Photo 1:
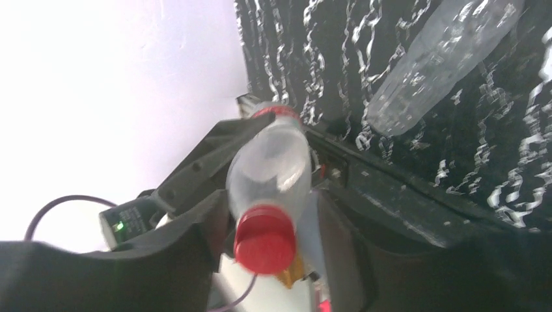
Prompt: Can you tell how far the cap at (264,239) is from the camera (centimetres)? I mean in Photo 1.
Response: 13.5 centimetres.

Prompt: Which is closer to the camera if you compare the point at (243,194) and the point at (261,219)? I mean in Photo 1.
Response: The point at (261,219).

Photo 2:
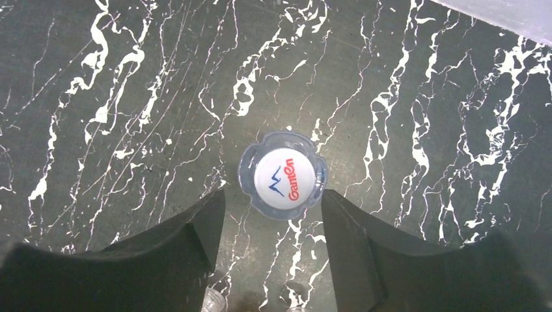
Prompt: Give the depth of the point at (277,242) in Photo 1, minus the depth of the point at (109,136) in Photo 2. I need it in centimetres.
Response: -17.9 centimetres.

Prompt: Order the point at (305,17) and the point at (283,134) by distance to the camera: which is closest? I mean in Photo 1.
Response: The point at (283,134).

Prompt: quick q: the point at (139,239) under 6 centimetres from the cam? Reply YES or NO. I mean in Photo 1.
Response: NO.

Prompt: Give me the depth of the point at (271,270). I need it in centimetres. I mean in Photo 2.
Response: 32.8 centimetres.

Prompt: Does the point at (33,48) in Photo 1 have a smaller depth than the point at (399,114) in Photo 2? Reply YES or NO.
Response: NO.

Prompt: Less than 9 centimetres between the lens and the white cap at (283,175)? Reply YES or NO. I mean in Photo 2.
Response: NO.

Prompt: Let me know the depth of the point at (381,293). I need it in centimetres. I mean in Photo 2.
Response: 6.6 centimetres.

